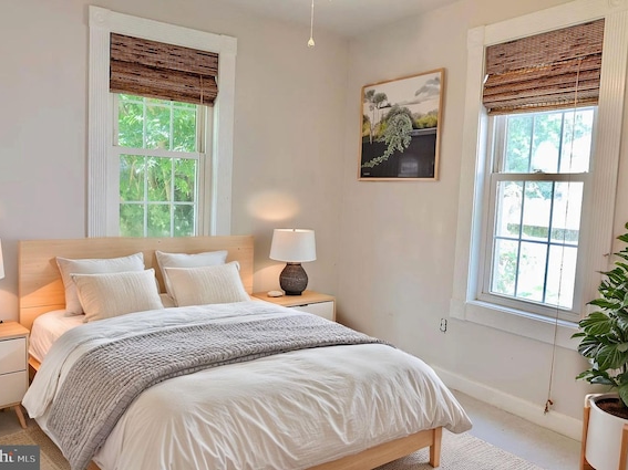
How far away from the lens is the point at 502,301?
3500mm

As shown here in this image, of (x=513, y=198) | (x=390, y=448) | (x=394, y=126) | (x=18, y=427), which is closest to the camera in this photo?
(x=390, y=448)

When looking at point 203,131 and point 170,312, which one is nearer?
point 170,312

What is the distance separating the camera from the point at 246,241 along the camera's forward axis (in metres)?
4.11

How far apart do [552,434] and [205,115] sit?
125 inches

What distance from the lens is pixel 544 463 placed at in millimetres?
2727

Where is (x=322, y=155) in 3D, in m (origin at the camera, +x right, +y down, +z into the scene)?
(0.08, -0.70, 4.52)

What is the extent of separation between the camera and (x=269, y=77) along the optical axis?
13.6ft

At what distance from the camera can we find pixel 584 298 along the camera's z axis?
9.81 ft

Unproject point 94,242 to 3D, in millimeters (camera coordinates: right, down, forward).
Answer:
(-1457, 51, 3443)

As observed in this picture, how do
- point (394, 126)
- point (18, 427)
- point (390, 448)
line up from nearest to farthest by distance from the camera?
1. point (390, 448)
2. point (18, 427)
3. point (394, 126)

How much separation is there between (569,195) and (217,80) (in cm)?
256

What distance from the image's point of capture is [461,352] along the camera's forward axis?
3.68m

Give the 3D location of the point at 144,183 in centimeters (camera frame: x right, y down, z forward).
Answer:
(-121, -37, 370)

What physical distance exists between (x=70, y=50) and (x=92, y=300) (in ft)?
5.22

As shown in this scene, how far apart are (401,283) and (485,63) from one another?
1.73m

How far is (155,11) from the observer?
11.7 feet

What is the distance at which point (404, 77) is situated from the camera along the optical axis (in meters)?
4.01

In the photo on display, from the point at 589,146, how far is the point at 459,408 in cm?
169

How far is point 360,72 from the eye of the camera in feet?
14.6

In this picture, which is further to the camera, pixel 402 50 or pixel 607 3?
pixel 402 50

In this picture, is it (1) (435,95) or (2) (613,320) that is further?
(1) (435,95)

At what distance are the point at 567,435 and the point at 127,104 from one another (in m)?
3.53
